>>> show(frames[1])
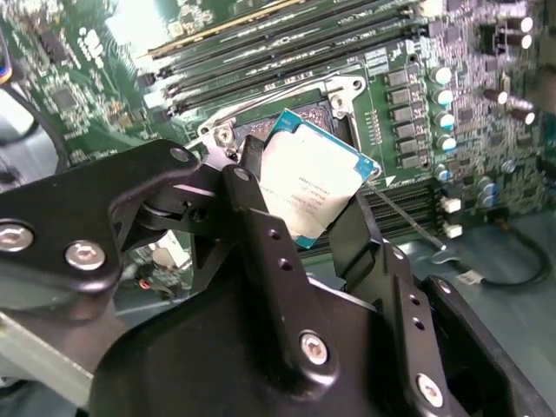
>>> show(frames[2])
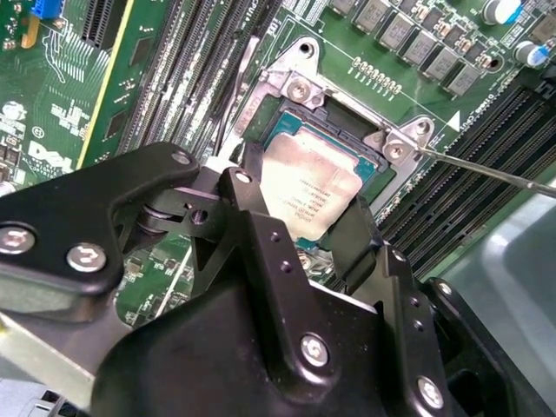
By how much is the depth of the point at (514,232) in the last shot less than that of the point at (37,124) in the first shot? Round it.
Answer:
6 cm
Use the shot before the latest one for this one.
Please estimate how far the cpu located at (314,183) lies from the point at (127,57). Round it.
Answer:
13 cm
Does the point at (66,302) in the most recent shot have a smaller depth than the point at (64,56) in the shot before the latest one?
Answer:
yes
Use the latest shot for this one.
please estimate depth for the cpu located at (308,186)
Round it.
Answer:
15 cm
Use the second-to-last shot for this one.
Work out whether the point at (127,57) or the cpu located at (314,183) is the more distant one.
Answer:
the point at (127,57)
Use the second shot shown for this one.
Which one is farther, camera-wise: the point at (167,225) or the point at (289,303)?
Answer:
the point at (167,225)
